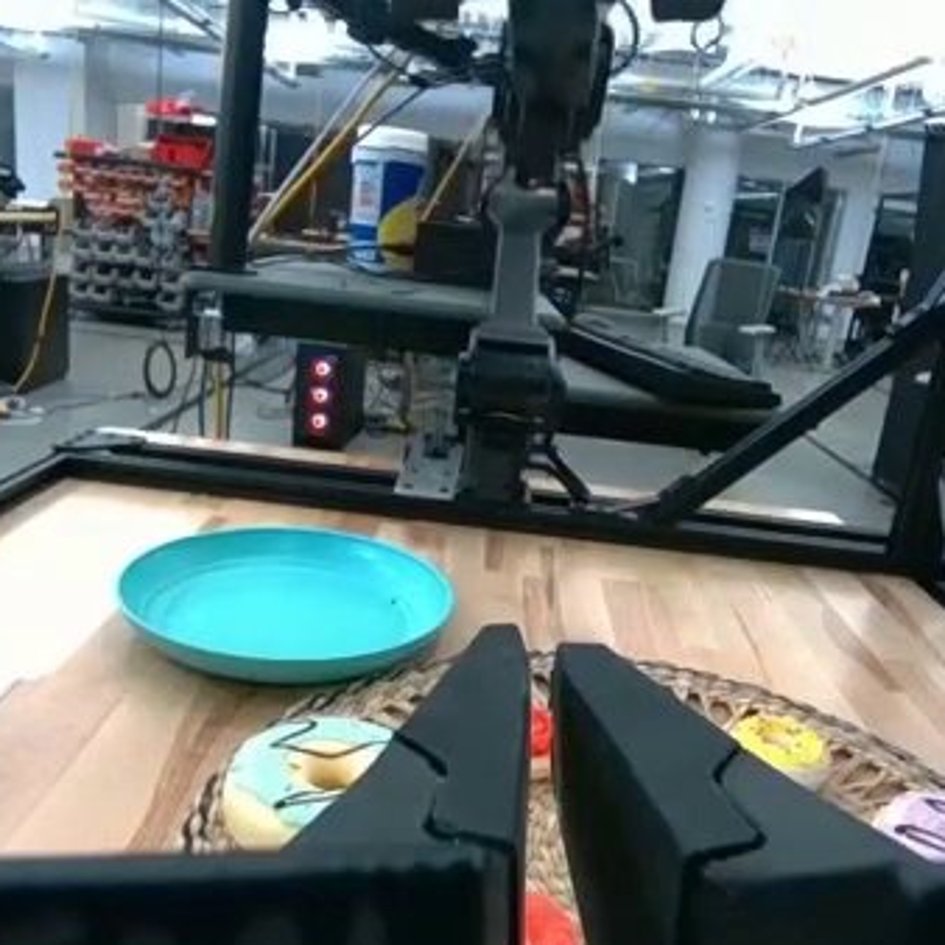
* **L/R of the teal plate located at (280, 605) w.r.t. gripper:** Left
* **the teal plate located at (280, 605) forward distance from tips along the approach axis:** 0.331 m
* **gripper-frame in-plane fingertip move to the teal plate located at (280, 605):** Left: 0.108 m and down: 0.153 m
